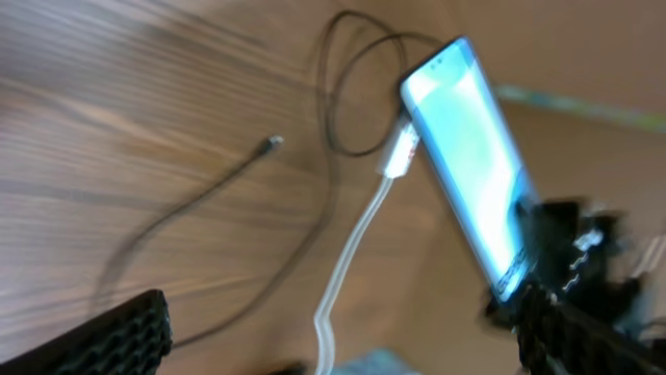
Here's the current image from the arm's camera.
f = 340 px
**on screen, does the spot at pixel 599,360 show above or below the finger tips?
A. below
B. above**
A

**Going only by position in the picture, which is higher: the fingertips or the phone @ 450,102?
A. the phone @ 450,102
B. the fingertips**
A

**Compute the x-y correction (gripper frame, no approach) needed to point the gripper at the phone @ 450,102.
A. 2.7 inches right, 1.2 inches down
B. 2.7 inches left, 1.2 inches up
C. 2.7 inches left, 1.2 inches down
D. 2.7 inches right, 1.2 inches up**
D

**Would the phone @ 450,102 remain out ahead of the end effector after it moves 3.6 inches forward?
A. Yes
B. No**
A

